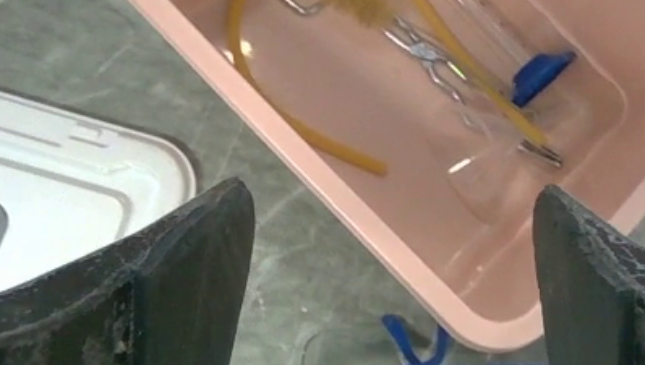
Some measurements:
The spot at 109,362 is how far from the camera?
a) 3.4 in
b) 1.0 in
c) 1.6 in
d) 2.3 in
a)
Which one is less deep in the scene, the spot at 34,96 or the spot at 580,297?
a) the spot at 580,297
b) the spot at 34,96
a)
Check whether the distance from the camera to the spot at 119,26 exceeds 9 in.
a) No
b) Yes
b)
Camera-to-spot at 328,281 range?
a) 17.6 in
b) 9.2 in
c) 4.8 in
a)
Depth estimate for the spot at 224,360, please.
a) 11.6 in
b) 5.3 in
b)
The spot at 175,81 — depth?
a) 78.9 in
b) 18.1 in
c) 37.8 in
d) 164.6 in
b)
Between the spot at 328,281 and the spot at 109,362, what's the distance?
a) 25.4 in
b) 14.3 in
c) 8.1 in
b)
